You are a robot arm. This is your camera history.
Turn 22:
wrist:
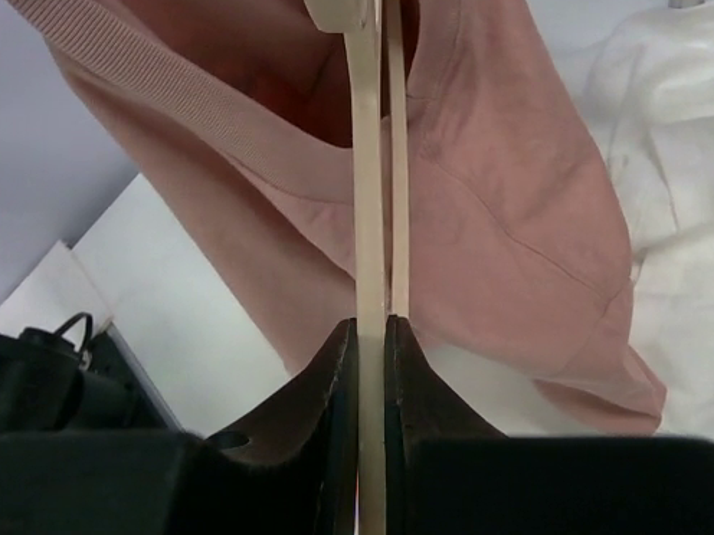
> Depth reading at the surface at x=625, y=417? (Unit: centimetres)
32.2
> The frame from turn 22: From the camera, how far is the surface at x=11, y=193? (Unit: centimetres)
66.5
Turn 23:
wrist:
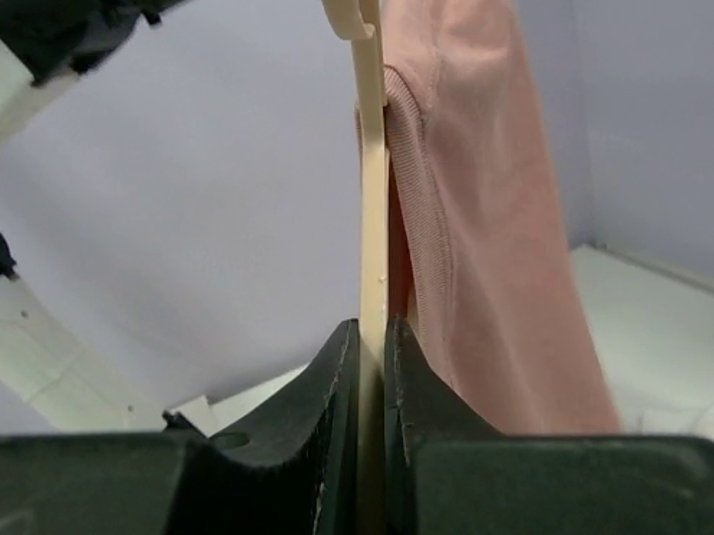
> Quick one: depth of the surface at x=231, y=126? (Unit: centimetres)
75.2
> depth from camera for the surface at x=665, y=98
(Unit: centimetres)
78.1
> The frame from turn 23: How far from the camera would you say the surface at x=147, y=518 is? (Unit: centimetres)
3.2
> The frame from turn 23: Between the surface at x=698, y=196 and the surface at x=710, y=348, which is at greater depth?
surface at x=698, y=196
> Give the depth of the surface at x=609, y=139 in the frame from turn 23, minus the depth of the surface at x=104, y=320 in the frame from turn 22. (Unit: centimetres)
28.5
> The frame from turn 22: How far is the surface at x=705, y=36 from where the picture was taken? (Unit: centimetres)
38.4
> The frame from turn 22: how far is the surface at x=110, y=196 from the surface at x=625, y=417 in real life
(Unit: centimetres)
65.4
